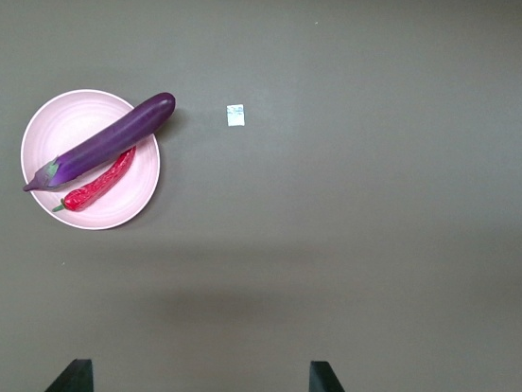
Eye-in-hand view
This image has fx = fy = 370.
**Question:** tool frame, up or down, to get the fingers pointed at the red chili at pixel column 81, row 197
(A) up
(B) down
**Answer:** A

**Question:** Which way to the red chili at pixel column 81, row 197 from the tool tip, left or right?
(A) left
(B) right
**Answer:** A

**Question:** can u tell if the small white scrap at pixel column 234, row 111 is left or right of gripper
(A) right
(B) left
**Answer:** A

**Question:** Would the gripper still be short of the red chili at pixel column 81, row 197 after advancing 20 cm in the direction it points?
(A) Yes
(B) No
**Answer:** A

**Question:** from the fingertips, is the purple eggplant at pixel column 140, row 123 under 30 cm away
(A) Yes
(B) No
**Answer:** B

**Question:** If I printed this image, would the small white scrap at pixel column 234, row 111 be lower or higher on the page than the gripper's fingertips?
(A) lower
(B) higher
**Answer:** B

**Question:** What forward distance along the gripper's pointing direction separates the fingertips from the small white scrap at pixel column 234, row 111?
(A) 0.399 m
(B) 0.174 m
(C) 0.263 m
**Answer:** A

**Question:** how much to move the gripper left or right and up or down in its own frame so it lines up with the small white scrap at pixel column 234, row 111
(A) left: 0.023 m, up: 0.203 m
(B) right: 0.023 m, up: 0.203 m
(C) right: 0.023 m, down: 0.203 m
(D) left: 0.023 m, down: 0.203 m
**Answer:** B

